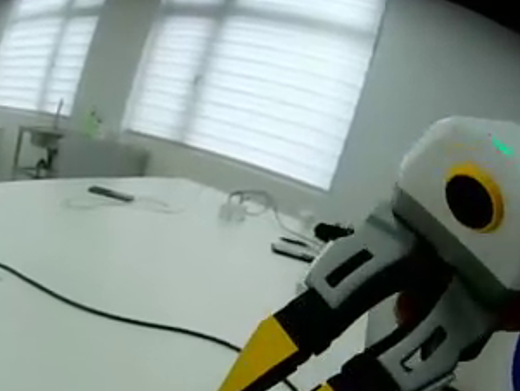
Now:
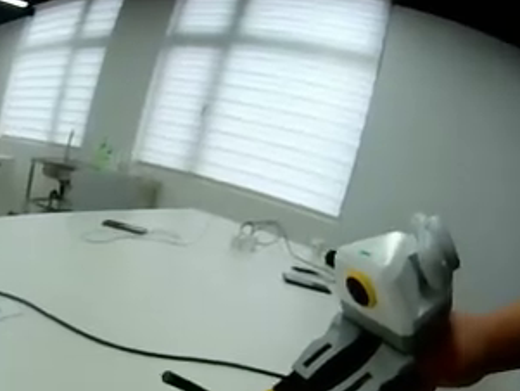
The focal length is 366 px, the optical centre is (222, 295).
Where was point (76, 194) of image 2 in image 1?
[64, 163]
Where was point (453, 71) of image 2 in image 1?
[452, 52]
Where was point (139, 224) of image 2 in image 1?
[126, 191]
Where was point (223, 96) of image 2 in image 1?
[217, 66]
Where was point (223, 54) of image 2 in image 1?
[218, 25]
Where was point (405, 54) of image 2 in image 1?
[403, 32]
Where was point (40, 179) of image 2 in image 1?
[28, 147]
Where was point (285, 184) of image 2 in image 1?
[277, 156]
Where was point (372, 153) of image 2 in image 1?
[365, 128]
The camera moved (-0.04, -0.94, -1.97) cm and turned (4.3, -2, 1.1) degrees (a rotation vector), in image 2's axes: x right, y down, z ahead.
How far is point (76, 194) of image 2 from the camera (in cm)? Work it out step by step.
In image 1: (64, 163)
Lens distortion: too large to triangulate
Depth ≈ 161.5 cm
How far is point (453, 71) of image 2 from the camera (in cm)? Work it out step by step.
In image 1: (452, 52)
Lens distortion: too large to triangulate
Depth ≈ 169.0 cm
